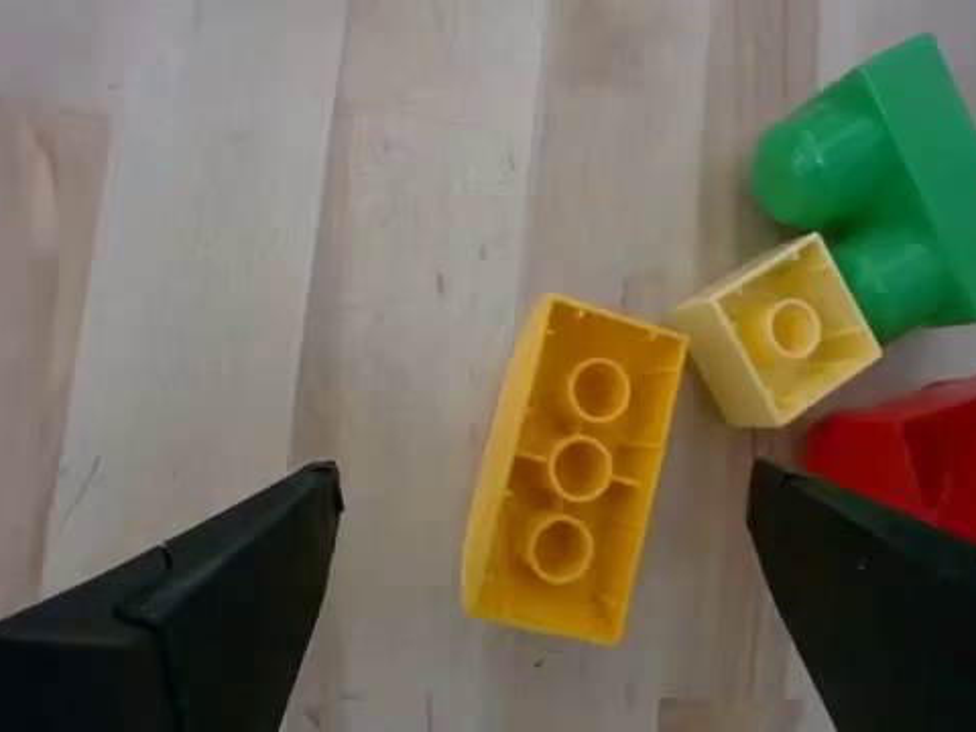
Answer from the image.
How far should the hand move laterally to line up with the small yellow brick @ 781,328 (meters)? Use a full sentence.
The off-center distance of the small yellow brick @ 781,328 from the gripper centerline is 0.050 m right.
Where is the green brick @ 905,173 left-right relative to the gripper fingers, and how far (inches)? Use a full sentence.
Measured left/right from the fingertips, the green brick @ 905,173 sits 3.0 in right.
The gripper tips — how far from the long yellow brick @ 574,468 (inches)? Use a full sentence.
Measured from the fingertips, the long yellow brick @ 574,468 is 0.5 in away.
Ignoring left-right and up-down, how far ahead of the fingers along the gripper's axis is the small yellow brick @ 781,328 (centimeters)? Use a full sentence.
Measured along the approach axis, the fingertips are short of the small yellow brick @ 781,328 by 3.4 cm.
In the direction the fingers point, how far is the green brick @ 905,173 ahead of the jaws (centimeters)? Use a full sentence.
Along where the gripper points, the separation between its tips and the green brick @ 905,173 is 4.5 cm.
